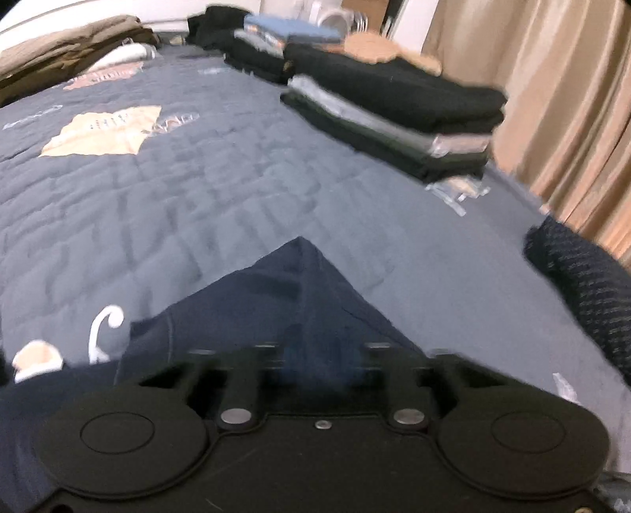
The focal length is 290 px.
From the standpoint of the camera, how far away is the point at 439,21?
957 mm

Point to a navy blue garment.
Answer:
(292, 304)

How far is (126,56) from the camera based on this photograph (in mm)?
617

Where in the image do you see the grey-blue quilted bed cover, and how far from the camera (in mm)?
(197, 190), 264 mm

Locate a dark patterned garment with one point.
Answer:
(584, 292)

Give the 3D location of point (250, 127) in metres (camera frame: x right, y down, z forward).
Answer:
(-0.107, -0.192, 0.389)

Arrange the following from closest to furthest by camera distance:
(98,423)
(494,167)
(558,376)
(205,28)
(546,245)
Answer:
(98,423) < (558,376) < (546,245) < (494,167) < (205,28)

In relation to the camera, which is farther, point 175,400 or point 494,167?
point 494,167

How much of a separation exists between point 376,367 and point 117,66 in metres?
1.049

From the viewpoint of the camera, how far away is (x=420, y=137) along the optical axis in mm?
335

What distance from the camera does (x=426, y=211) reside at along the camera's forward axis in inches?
12.40

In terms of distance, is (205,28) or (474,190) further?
(205,28)

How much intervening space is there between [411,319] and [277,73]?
61.1cm

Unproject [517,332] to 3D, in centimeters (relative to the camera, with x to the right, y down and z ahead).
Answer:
(17.6, 6.6, 22.1)

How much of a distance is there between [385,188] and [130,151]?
0.321 meters

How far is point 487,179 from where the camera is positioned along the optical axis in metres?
0.472

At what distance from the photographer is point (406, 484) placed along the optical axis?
0.040 m

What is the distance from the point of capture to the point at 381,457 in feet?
0.155

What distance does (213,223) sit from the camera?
0.237m

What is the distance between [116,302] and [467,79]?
1400 mm
